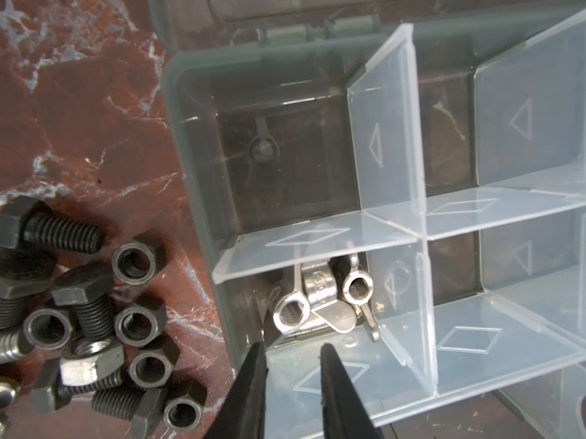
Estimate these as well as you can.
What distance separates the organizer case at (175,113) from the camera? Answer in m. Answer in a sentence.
The depth of the organizer case at (175,113) is 0.080 m.

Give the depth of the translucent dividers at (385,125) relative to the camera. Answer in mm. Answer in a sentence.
The translucent dividers at (385,125) is at a depth of 94 mm.

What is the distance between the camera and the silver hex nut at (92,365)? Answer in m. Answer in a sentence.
The distance between the lens and the silver hex nut at (92,365) is 0.116 m.

